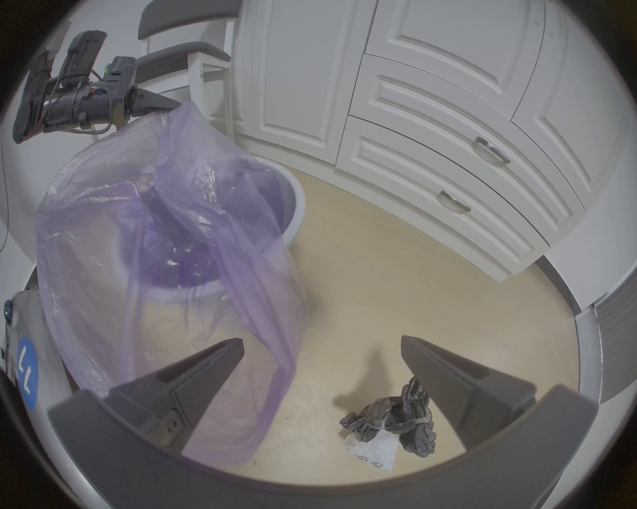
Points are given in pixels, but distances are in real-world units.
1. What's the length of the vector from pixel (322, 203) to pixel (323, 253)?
About 205 mm.
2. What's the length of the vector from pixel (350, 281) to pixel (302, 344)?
About 184 mm.
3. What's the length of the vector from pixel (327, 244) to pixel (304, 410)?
About 383 mm.
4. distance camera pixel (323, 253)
About 448 mm.
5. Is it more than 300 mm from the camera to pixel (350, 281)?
Yes.
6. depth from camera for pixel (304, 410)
About 241 mm.
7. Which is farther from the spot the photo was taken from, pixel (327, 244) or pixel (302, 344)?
Pixel (327, 244).
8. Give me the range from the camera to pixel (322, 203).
About 565 mm.
